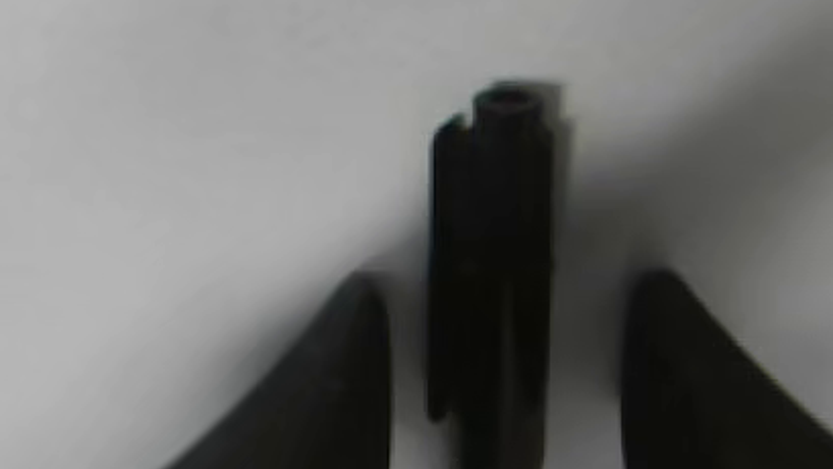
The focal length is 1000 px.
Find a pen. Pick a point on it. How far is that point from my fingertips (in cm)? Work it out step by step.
Where the fingertips would meet: pixel (512, 358), depth ≈ 12.1 cm
Pen: pixel (491, 368), depth ≈ 10.7 cm
Ahead = object depth - fingertip depth = 10.7 - 12.1 = -1.4 cm
Right of the fingertips ≈ -0.2 cm
Down from the fingertips ≈ -0.2 cm
Distance = sqrt(ahead^2 + right^2 + down^2) = sqrt((-1.4)^2 + (-0.2)^2 + (-0.2)^2) = 1.4 cm
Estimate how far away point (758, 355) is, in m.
0.113
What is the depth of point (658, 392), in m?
0.102
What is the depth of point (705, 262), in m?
0.109
